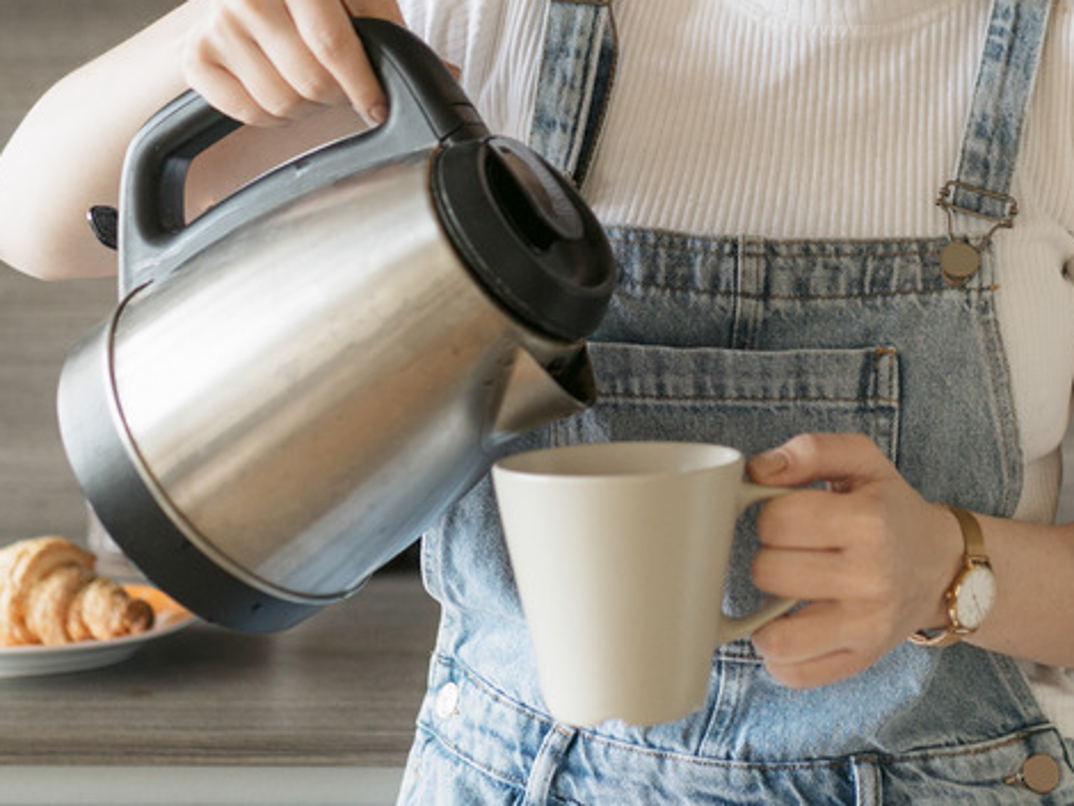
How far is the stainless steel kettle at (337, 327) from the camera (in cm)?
65.2
